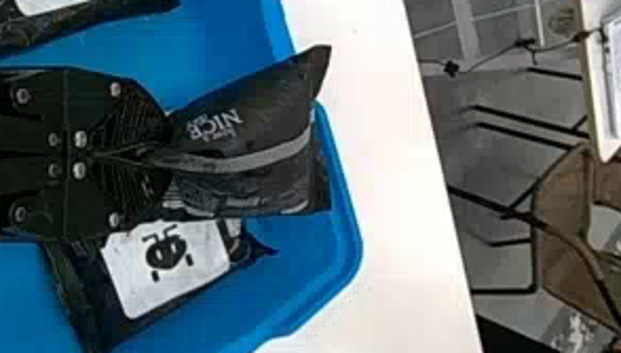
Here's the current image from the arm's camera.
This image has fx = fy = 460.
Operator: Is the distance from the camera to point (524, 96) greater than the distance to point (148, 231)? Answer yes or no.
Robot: yes
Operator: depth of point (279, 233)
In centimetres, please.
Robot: 33.3
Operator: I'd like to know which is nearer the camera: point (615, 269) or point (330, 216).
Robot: point (330, 216)
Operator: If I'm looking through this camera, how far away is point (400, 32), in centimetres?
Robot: 42.4
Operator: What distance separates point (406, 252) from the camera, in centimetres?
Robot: 46.3
